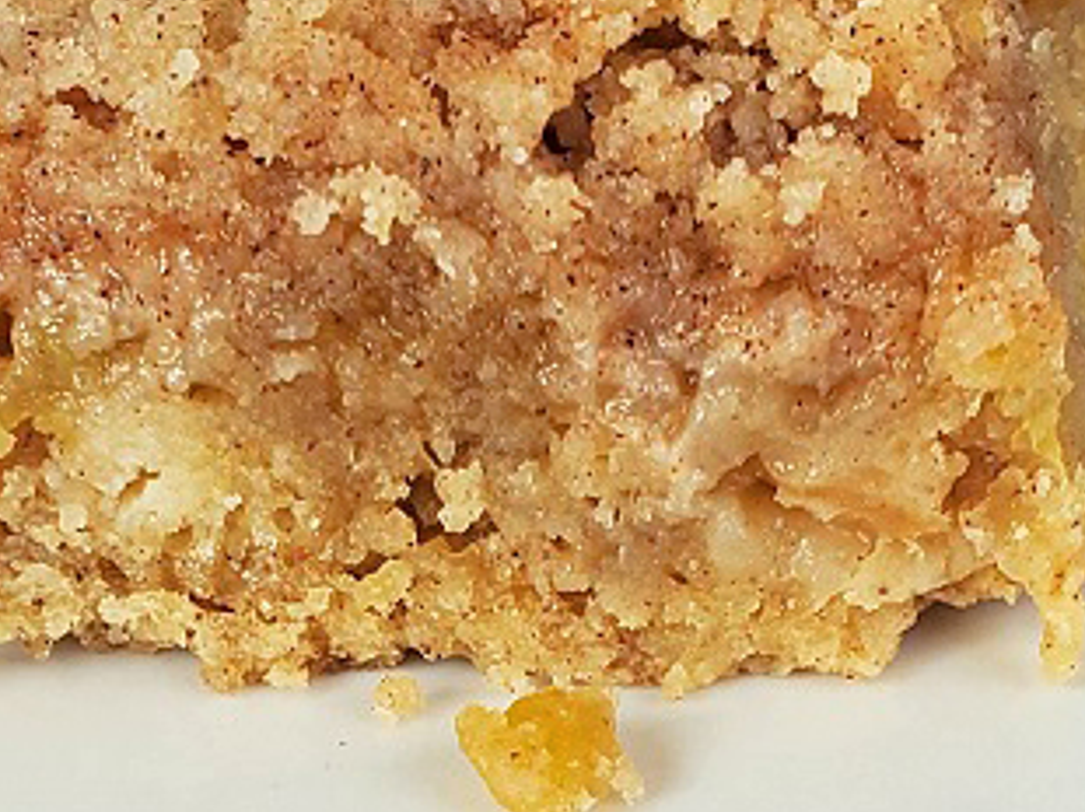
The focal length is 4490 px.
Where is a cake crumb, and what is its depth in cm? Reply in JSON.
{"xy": [547, 757], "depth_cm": 24.0}
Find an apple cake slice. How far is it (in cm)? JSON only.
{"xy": [502, 225], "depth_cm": 24.5}
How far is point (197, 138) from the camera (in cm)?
24.6
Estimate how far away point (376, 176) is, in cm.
24.4
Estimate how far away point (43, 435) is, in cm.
25.1
